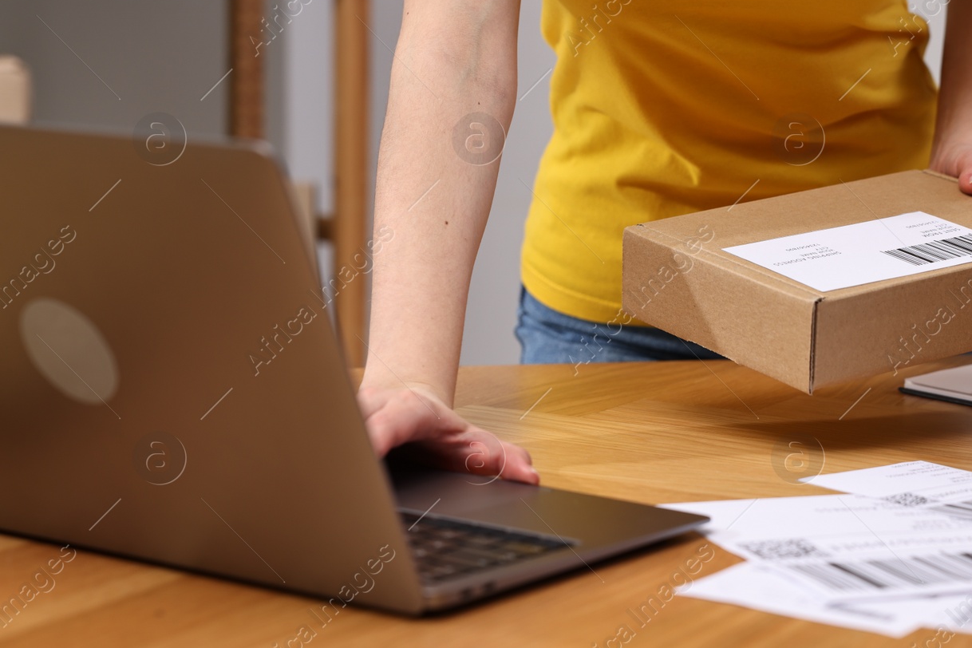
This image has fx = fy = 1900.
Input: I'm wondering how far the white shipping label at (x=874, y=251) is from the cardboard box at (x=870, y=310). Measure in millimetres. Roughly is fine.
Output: Approximately 61 mm
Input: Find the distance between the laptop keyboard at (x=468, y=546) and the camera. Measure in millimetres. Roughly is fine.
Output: Approximately 865 mm
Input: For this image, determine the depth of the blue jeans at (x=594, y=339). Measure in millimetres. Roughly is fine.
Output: Approximately 1414 mm
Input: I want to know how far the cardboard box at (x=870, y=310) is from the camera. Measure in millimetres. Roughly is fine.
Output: Approximately 1070 mm
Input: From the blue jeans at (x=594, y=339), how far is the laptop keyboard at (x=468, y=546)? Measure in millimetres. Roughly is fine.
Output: Approximately 557 mm
